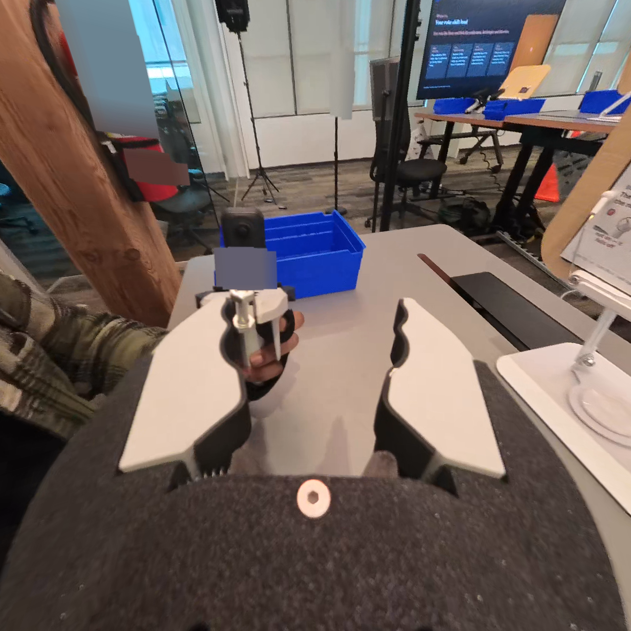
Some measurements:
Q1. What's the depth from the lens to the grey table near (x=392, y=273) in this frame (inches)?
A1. approximately 24.2 inches

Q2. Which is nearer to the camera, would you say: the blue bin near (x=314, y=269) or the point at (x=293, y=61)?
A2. the blue bin near (x=314, y=269)

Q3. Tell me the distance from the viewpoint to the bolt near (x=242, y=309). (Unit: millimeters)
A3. approximately 167 millimeters

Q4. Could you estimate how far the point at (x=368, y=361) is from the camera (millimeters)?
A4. approximately 423 millimeters

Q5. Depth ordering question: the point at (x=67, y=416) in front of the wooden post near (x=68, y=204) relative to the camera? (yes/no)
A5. yes

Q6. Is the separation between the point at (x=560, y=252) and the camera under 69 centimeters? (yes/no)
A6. yes

